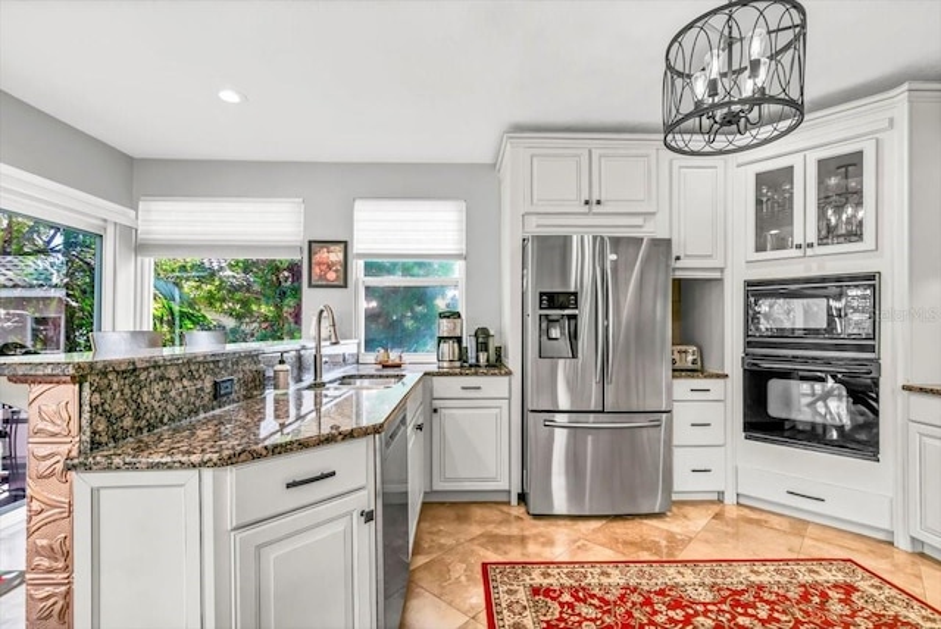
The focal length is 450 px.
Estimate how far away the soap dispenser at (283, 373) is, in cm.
198.4
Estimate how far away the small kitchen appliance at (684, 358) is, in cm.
308.4
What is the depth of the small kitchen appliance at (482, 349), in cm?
328.7
